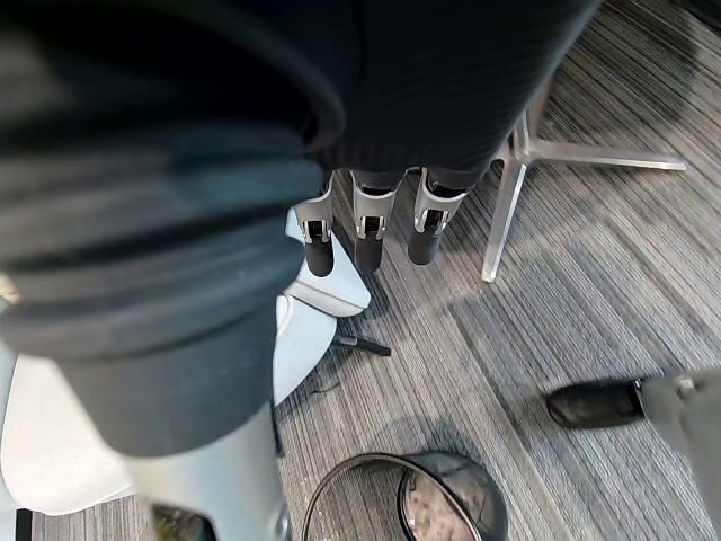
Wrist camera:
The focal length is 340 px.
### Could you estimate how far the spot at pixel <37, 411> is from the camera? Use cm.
56.6 cm

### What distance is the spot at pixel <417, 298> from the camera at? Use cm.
67.5 cm

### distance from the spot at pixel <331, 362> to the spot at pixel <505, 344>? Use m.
0.356 m

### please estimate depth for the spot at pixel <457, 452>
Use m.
0.570 m

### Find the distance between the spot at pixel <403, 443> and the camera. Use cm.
61.9 cm

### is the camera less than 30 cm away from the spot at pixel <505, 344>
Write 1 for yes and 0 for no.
0

